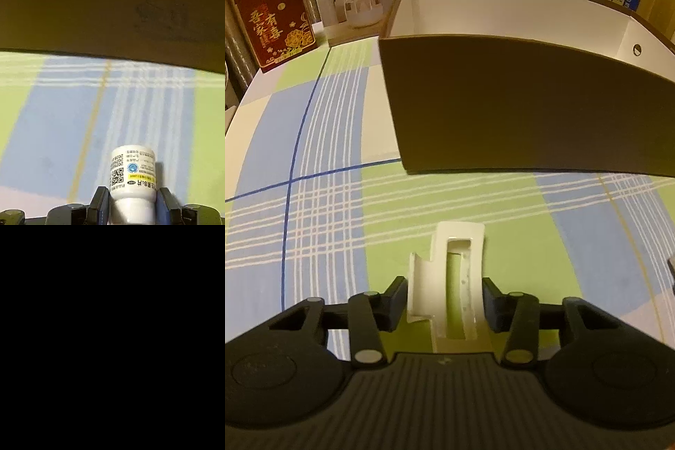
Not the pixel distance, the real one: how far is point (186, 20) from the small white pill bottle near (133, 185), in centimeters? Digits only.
11.7
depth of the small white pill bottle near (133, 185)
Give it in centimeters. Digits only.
12.7
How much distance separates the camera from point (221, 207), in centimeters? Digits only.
15.3
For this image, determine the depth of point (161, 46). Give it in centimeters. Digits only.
21.1
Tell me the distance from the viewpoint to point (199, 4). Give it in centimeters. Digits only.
16.3
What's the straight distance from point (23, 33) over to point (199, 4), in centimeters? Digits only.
17.1
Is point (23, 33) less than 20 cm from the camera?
No
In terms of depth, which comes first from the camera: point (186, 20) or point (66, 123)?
point (186, 20)
